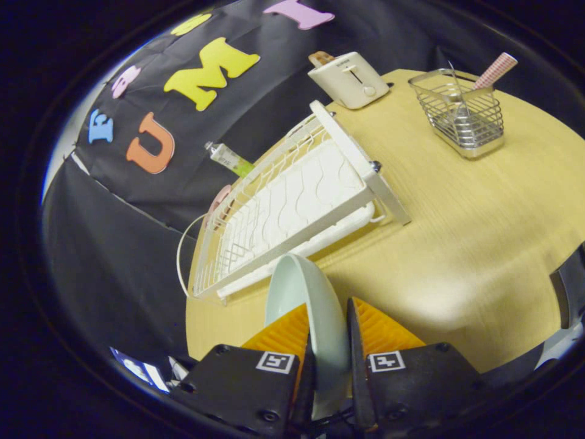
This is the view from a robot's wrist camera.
> Measure the straight-line distance from the bench @ (475, 244) to point (203, 311). Round it. Don't use digits.
twenty-two inches
> What's the range from the camera to the bench @ (475, 244)? Round it. Don't use digits.
four inches
> how much farther is point (203, 311) compared to point (462, 268)
Round it. Don't use digits.
thirteen inches
> Compared with point (468, 330), is point (320, 192) farther from the camera? True or false?
true
> At what distance from the camera does point (352, 242) appear? Round it. Don't use digits.
eight inches
